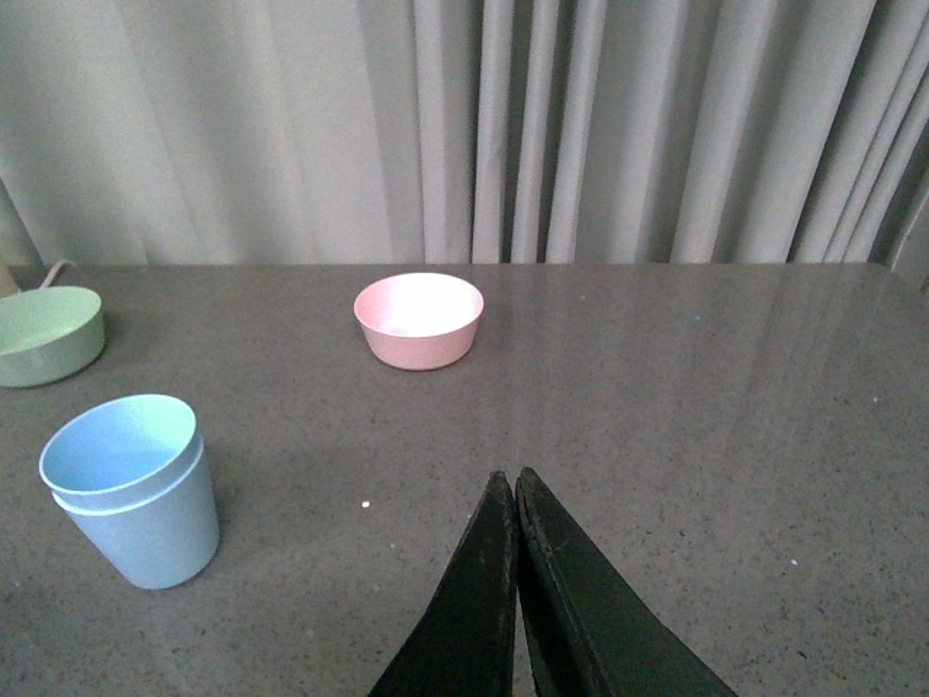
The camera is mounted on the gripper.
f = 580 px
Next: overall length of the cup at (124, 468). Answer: 11.4 cm or so.
